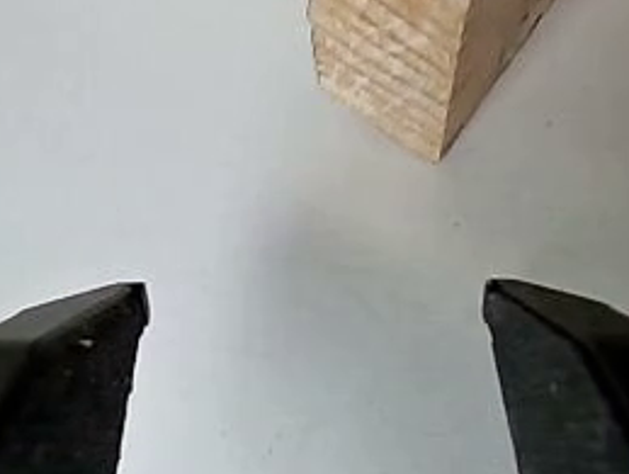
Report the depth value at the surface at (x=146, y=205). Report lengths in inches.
5.2 in.
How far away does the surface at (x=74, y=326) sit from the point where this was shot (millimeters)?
76 mm.
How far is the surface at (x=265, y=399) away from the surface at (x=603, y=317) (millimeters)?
53 mm.
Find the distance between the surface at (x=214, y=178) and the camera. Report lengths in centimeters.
13.4 cm.
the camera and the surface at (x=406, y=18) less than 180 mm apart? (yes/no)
Yes.
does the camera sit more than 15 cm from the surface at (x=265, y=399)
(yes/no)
No.
